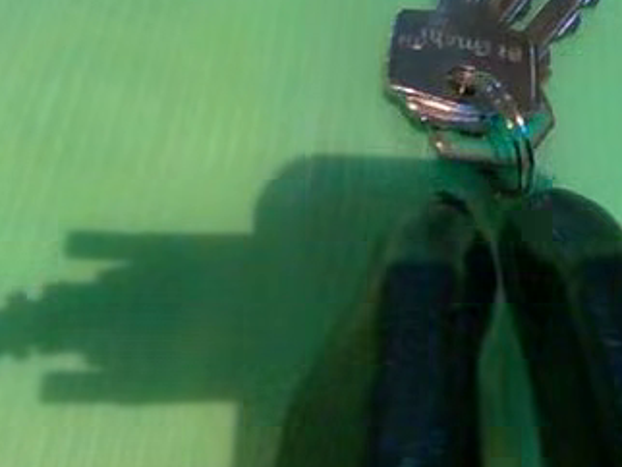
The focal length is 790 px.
Taking the spot at pixel (x=387, y=330) as the reference, the spot at pixel (x=174, y=309) is farther away by 4.3 centimeters.
The distance from the camera to the spot at pixel (x=93, y=70) comes out to 12.9 centimeters.
Going straight from the spot at pixel (x=174, y=309) to the spot at pixel (x=124, y=87) covers 3.8 centimeters.
